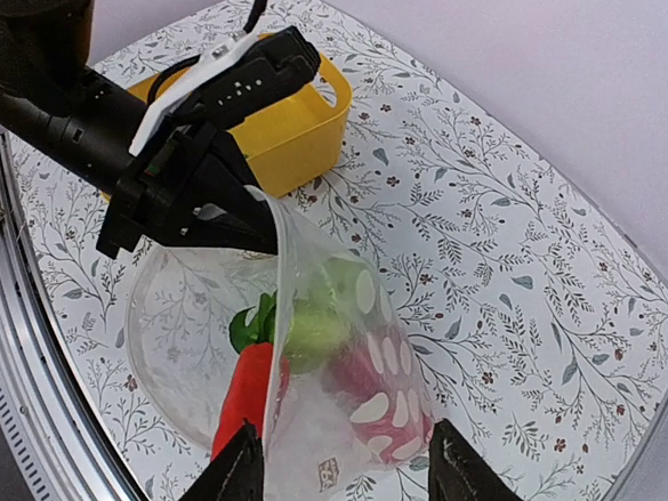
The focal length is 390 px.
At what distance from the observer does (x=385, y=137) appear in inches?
21.47

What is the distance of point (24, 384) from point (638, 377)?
80.2 cm

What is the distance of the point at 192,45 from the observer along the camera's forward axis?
2.138 feet

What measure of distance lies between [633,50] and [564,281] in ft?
1.03

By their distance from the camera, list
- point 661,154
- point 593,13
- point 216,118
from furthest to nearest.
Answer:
point 661,154, point 593,13, point 216,118

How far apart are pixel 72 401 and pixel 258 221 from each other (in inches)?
14.55

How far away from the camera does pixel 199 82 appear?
0.15 metres

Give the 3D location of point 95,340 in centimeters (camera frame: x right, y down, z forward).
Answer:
(-29.0, 11.1, 40.4)

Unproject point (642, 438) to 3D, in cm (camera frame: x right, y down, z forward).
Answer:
(39.8, 24.9, 35.3)

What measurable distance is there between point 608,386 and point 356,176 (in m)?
0.44

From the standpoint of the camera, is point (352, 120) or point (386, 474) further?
point (352, 120)

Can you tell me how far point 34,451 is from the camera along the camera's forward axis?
13.14 inches

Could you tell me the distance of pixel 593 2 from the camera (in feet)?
1.09

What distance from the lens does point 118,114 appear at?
0.17 m

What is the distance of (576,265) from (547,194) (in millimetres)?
115

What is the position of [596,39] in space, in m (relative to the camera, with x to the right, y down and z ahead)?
(0.333, -0.265, 0.363)

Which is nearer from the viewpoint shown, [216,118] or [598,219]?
[216,118]

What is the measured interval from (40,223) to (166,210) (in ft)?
1.58

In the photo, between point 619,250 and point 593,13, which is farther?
point 619,250

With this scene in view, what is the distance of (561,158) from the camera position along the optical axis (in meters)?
0.53

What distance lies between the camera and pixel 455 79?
0.61 meters

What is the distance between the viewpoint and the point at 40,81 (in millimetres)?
127

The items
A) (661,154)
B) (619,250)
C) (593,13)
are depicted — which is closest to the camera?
(593,13)
